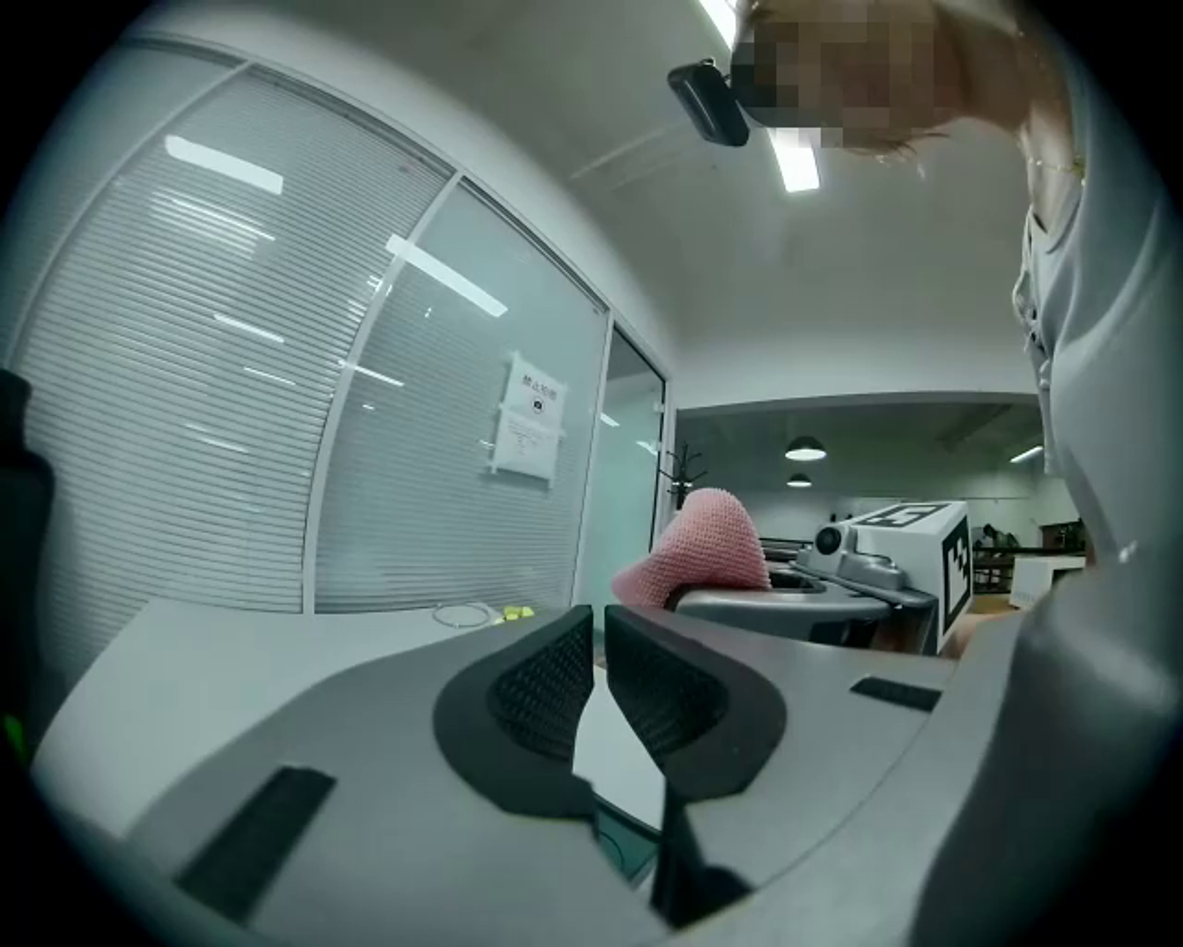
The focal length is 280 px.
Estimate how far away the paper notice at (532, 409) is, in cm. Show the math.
Actual size ~ 43.5 cm
Edge pixels: (520, 472), (541, 370)
Apparent size = sqrt((541 - 520)**2 + (472 - 370)**2) = 104 px
Depth = focal length * actual size / apparent size = 280 * 43.5 / 104 = 117.1 cm
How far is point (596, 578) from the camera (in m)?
1.559
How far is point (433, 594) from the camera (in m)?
0.787
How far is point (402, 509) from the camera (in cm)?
72.5
